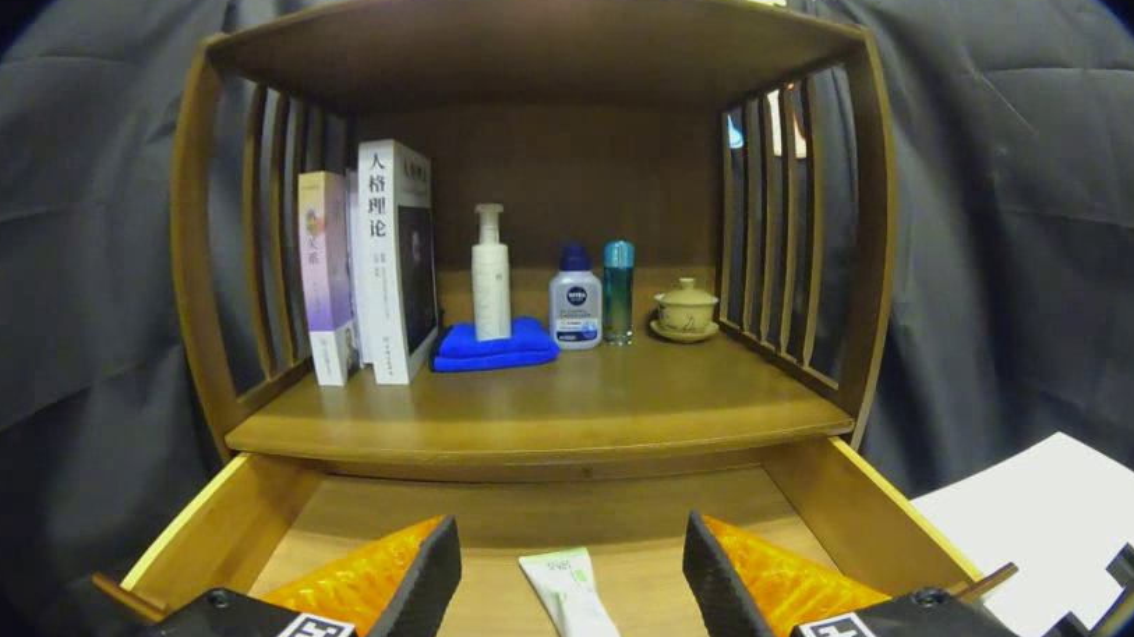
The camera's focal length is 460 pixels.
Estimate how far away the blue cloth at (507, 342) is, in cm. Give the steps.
True size ≈ 12.4 cm
Opposite edges: (436, 350), (551, 338)
Size in pixels = sqrt((551 - 436)^2 + (350 - 338)^2) = 116 px
Depth = focal length * true size / size in pixels = 460 * 12.4 / 116 = 49.2 cm
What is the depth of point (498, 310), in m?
0.523
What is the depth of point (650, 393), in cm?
40.7
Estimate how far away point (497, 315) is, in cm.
52.2
